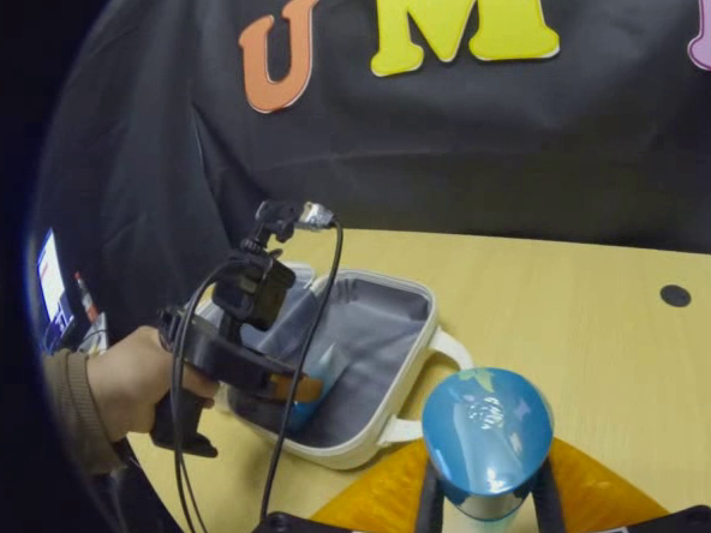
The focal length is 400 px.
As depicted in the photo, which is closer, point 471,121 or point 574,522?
point 574,522

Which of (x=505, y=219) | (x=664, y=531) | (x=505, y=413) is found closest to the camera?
(x=664, y=531)

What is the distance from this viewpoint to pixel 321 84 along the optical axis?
0.77m

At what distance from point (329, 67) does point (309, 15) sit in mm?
163

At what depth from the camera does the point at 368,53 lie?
675 mm

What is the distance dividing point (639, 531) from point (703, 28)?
0.73 metres

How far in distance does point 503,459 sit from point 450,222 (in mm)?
747

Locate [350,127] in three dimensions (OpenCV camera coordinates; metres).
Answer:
(-0.027, -0.330, 0.795)

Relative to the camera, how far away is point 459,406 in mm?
97

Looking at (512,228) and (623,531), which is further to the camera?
(512,228)

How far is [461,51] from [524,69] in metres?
0.12

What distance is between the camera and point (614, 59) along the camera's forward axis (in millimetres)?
452

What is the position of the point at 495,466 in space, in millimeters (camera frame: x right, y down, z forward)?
(31, 56, 81)

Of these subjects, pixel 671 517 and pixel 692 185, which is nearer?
pixel 671 517

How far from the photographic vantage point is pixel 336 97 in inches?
30.24

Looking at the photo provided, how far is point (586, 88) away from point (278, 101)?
0.67 meters

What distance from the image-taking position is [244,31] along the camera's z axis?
31.31 inches

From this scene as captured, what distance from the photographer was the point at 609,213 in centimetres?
60.6

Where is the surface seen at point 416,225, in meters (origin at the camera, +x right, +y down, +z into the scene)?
(0.129, -0.103, 0.841)

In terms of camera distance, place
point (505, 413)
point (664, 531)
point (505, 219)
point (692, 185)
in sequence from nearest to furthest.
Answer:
point (664, 531)
point (505, 413)
point (692, 185)
point (505, 219)

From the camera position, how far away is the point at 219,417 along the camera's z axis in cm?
49.4

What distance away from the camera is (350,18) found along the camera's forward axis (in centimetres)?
64.9

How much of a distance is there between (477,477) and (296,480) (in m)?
0.37
